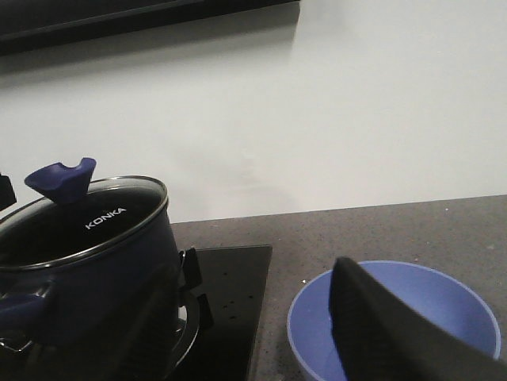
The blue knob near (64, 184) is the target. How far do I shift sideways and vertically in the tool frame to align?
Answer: 164 millimetres left, then 50 millimetres down
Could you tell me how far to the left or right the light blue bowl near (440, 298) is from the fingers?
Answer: 156 millimetres right
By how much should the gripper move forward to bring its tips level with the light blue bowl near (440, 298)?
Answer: 172 millimetres
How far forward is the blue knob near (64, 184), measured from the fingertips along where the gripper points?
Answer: 220 millimetres
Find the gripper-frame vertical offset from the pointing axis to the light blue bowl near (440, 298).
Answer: 135 millimetres down
